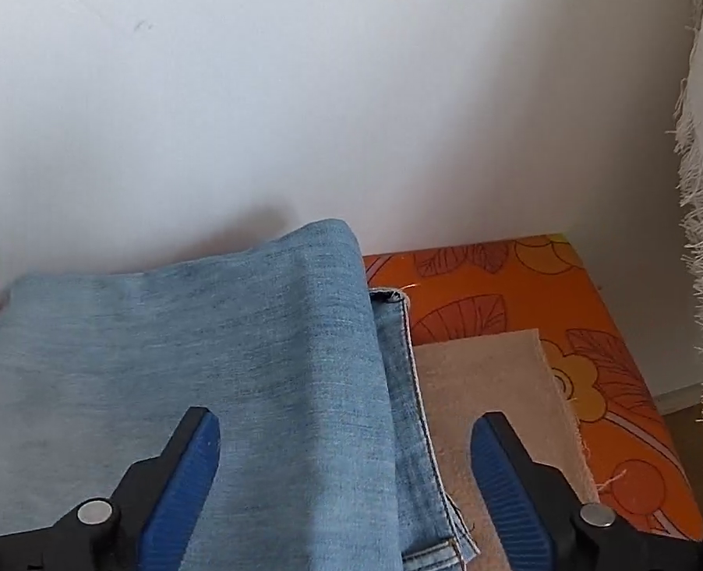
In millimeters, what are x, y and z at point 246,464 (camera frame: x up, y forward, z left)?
(-72, 180, 42)

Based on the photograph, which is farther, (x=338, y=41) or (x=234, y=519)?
(x=338, y=41)

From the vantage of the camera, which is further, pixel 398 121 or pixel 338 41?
pixel 398 121

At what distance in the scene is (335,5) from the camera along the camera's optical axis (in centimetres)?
21.8

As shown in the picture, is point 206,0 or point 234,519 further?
point 206,0

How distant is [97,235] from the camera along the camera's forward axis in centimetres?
29.7

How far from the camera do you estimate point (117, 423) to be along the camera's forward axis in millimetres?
206

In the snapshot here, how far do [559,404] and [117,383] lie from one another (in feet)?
0.764

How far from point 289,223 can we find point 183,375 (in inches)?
5.22

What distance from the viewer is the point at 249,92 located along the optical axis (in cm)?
24.7

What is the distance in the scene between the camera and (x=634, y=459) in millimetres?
211

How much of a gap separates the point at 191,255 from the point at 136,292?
0.067 m

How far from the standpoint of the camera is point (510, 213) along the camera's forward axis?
32.5 centimetres

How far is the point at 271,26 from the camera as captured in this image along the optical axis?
223 mm

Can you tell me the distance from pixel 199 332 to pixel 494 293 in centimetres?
18.5

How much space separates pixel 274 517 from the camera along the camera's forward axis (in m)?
0.160

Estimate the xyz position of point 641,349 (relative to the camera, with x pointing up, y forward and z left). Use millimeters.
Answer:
(-70, 464, -323)

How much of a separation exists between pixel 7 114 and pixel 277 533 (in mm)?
276

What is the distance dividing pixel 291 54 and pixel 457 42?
9.1 cm

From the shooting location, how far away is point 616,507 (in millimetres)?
194

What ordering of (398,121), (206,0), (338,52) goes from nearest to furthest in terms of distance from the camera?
(206,0), (338,52), (398,121)

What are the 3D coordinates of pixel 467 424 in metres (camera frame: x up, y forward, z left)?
(-0.072, 0.237, -0.060)

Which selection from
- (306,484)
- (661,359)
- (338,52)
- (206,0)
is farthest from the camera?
(661,359)
